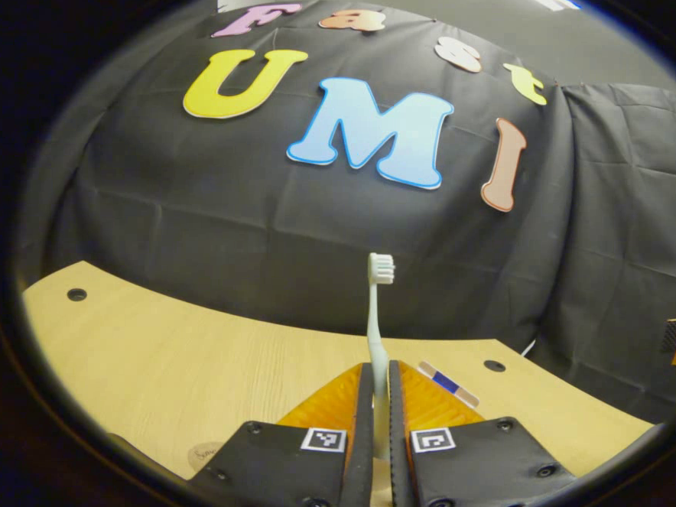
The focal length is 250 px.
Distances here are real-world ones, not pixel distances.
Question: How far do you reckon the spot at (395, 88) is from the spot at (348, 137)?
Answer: About 26.3 cm apart.

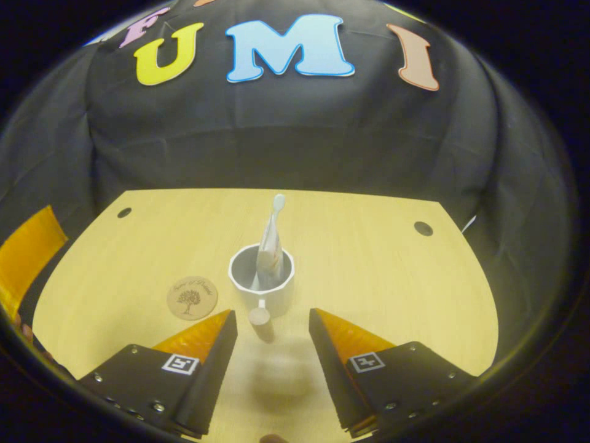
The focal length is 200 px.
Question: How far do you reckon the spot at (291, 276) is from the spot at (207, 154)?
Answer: About 54.5 cm apart.

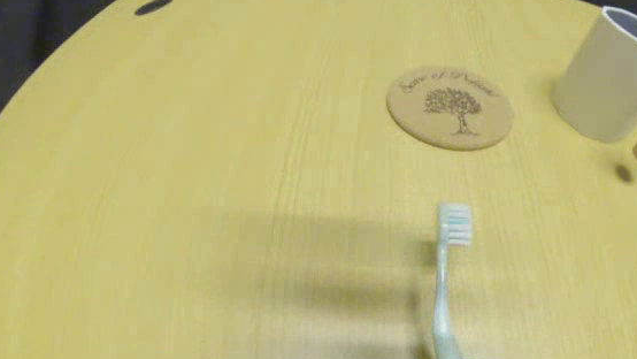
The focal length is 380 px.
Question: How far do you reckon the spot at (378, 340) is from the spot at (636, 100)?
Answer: About 26.7 cm apart.

